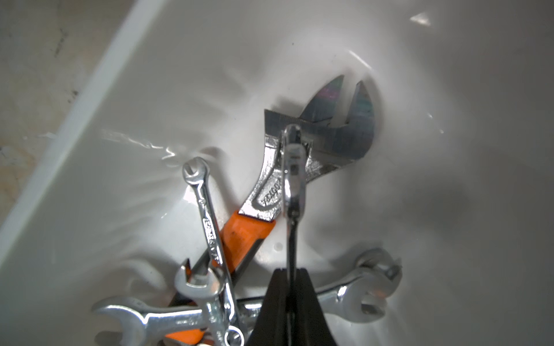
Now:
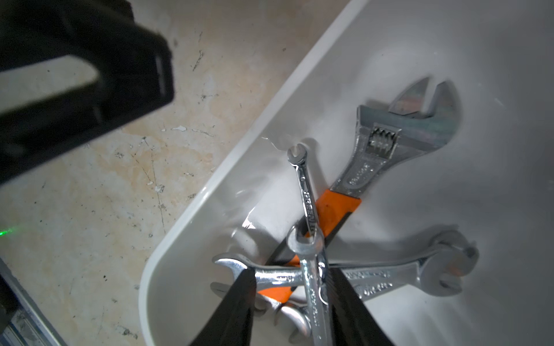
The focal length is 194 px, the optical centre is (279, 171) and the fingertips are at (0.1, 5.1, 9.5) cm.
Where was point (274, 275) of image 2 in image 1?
[174, 319]
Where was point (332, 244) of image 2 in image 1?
[248, 274]
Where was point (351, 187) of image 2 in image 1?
[262, 209]
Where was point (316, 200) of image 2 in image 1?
[221, 226]
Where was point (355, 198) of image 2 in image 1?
[267, 221]
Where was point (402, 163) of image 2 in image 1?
[318, 179]
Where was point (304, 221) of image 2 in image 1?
[207, 253]
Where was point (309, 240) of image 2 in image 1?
[203, 281]
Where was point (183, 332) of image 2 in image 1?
out of view
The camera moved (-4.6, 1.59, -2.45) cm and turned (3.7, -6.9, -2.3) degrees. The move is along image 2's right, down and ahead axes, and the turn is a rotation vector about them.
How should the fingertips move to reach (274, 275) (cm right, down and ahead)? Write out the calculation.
In image 1: (174, 319)
Lens distortion: small
Corrected for the turn = (174, 319) rotated by (-3.7, 6.9, 2.3) degrees = (192, 326)
Shift in x = 192 − 274 = -82 px
Pixels from centre = 192 − 279 = -87 px
Depth = (focal length × move right − pixels from centre × move ahead) ÷ shift = (194 × (-4.6) − (-87) × (-2.45)) ÷ (-82) = (-892.4 − 213.15) ÷ (-82) = -1105.55 ÷ (-82) = 13.5 cm
Right of the camera ≈ -0.3 cm
Down from the camera ≈ 6.8 cm
Offset = (right, down, depth) − fingertips = (-0.3, 6.8, 13.5) − (0.1, 5.1, 9.5) = (-0.4, 1.7, 4.0) cm
Between the fingers? no
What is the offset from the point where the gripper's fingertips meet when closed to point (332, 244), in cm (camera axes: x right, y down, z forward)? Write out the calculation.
In image 1: (248, 274)
Lens distortion: small
Corrected for the turn = (248, 274) rotated by (-3.7, 6.9, 2.3) degrees = (266, 288)
Shift in x = 266 − 332 = -66 px
Pixels from centre = 266 − 279 = -13 px
Depth = (focal length × move right − pixels from centre × move ahead) ÷ shift = (194 × (-4.6) − (-13) × (-2.45)) ÷ (-66) = (-892.4 − 31.85) ÷ (-66) = -924.25 ÷ (-66) = 14.0 cm
Right of the camera ≈ 3.8 cm
Down from the camera ≈ 4.9 cm
Offset = (right, down, depth) − fingertips = (3.8, 4.9, 14.0) − (0.1, 5.1, 9.5) = (3.7, -0.2, 4.5) cm
Between the fingers? no
